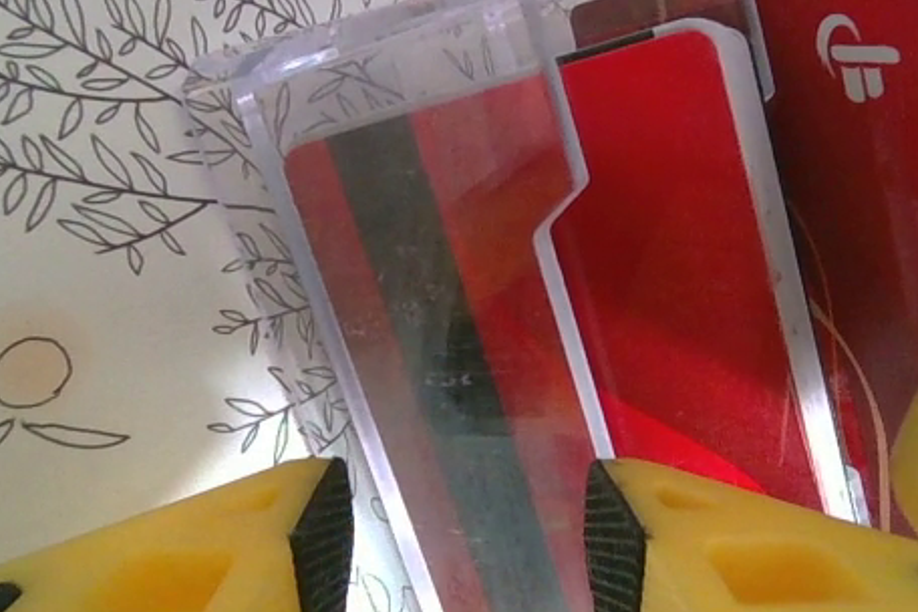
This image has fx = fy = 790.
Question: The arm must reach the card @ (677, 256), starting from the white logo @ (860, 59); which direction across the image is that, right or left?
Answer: Left

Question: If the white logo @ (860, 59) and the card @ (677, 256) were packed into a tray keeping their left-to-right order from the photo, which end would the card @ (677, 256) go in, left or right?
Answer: Left

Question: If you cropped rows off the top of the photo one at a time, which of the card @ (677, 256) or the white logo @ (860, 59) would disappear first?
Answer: The white logo

